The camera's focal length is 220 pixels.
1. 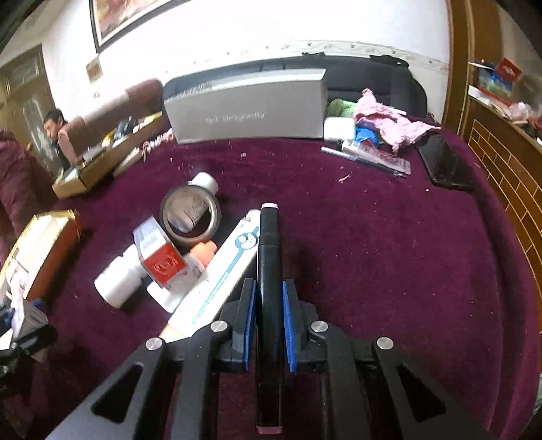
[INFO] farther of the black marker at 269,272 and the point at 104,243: The point at 104,243.
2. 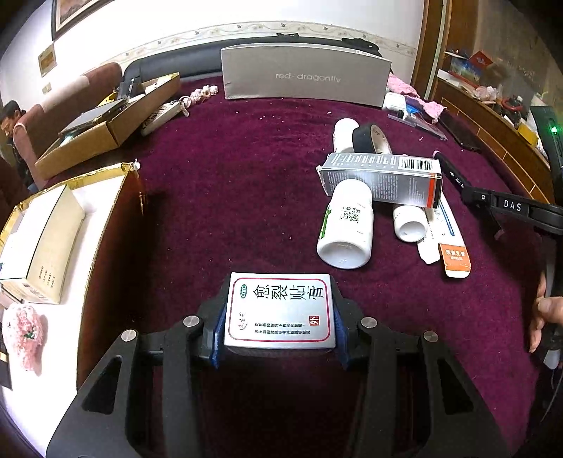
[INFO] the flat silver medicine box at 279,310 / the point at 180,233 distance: 10.1 centimetres.
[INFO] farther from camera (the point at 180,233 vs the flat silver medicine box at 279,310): The point at 180,233.
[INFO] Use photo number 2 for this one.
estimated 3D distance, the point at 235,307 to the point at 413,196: 13.6 centimetres.
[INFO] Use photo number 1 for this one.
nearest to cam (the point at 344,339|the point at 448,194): The point at 344,339.
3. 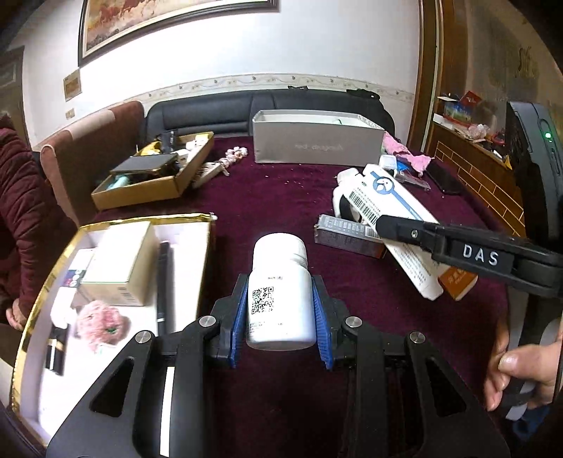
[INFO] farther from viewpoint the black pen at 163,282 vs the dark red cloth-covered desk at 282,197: The dark red cloth-covered desk.
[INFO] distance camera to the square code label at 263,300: 9.0 centimetres.
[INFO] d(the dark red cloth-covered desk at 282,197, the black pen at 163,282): 23.2 centimetres.
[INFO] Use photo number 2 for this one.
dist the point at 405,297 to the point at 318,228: 8.1 centimetres.
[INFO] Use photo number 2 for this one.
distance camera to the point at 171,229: 15.1 centimetres.
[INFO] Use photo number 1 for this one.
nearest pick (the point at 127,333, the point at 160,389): The point at 160,389.
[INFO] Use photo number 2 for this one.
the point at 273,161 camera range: 20.5 centimetres.
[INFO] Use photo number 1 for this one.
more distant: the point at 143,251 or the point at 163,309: The point at 163,309.
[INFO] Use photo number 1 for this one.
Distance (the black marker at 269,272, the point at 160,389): 8.5 centimetres.
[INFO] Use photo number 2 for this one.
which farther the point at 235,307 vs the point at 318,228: The point at 318,228.
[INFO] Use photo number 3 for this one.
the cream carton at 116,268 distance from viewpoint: 17.6 centimetres.
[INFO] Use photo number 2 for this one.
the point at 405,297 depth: 12.0 centimetres.
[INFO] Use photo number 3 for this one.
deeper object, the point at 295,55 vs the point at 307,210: The point at 295,55.
